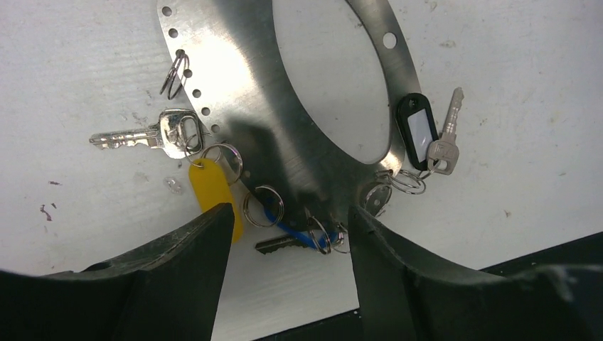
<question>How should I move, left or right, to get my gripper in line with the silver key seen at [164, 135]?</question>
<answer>left</answer>
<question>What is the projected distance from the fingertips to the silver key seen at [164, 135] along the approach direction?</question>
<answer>about 1.2 in</answer>
